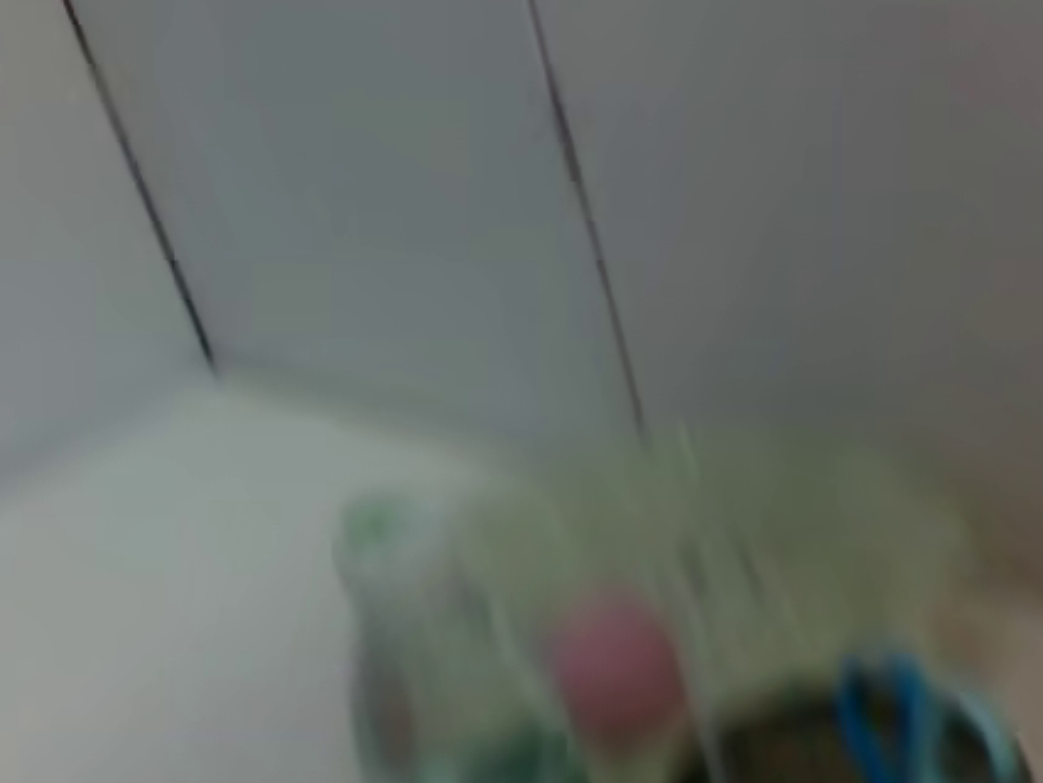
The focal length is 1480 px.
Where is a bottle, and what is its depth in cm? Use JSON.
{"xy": [474, 776], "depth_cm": 38.9}
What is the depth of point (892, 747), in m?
0.36
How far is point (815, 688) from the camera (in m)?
0.38
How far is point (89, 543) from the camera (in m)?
0.82
